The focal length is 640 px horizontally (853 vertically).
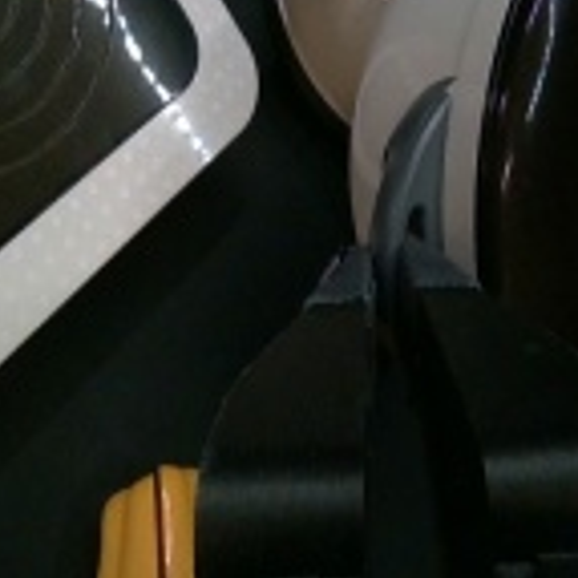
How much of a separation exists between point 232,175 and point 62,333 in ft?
0.251

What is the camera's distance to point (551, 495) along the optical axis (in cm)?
7.0

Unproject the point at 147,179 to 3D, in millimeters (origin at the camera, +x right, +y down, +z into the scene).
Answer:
(-45, -27, 209)

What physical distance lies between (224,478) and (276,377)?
18 mm

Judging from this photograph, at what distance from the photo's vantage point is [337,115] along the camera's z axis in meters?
0.264

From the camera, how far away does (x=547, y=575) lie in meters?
0.071

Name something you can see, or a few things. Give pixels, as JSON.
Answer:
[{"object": "pot handle", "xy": [410, 200]}]

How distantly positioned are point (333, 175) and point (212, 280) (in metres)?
0.064

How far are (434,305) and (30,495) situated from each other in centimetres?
16.1

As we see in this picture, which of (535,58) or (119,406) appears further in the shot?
(119,406)

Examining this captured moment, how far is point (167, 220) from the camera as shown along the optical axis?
9.63 inches

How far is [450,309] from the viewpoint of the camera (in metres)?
0.105

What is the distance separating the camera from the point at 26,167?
19.6cm

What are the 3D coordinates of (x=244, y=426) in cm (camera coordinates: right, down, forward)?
(-0.5, 1.3, 8.1)

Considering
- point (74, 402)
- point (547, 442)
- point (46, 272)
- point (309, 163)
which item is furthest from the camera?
point (309, 163)

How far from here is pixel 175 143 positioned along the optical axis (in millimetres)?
214

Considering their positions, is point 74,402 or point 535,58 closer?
point 535,58

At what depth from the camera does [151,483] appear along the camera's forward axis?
20.4cm
